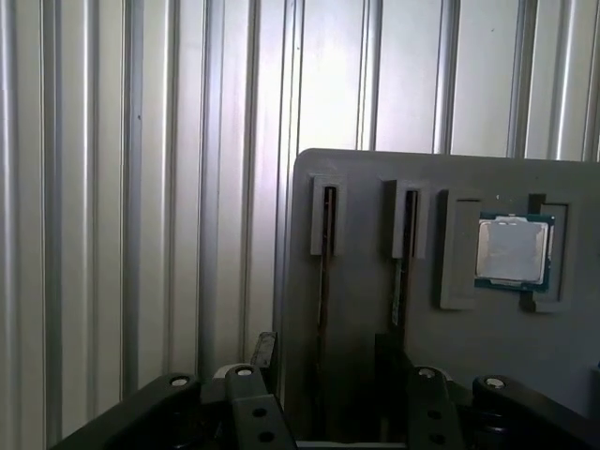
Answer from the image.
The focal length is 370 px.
(1) Give me the depth of the grey holder at [366, 320]. Report lengths in centimeters.
Solution: 18.6cm.
(2) Straight-line distance, the processor chip at [513, 249] to the grey holder at [366, 320]? Report lengths in centimeters.
Solution: 7.9cm.
(3) Depth reading at the spot at pixel [392, 35]? Report lengths in centimeters.
Solution: 18.4cm.
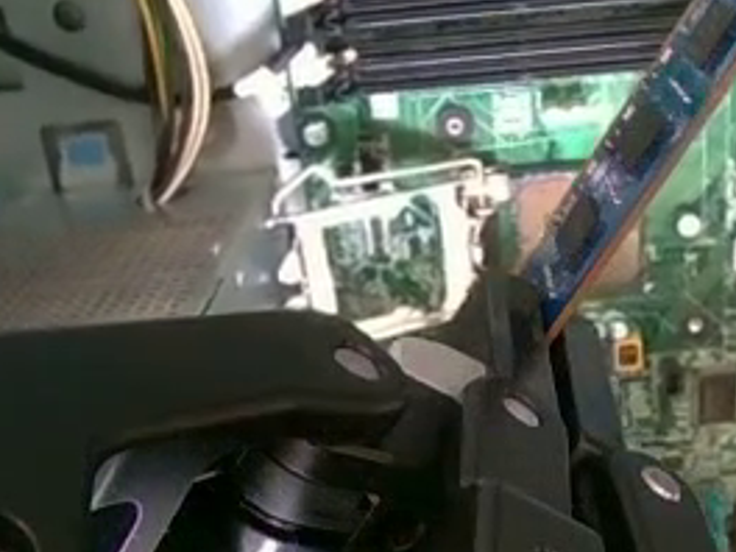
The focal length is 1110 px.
(4) Give me the depth of the ram at [670, 126]. Report lengths in centimeters.
Solution: 14.6cm.
(5) Straight-line distance, the ram at [670, 126] to the spot at pixel [132, 436]? Report lengths in centimeters.
Solution: 8.9cm.
(6) Depth reading at the spot at pixel [645, 57]? Report lengths in centimeters.
Solution: 32.8cm.
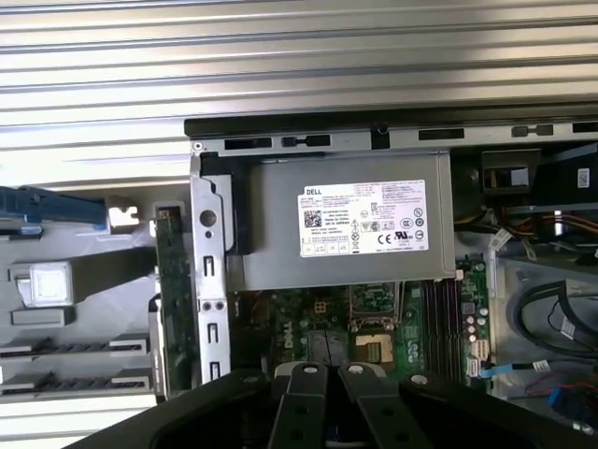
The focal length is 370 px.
(7) Give me the depth of the power supply at [364, 218]. Report lengths in centimeters.
Solution: 22.3cm.
(8) Straight-line distance, the power supply at [364, 218] to the spot at pixel [205, 128]? Report lengths in centimeters.
Solution: 10.7cm.
(9) Depth reading at the green card at [173, 310]? Report lengths in centimeters.
Solution: 31.6cm.
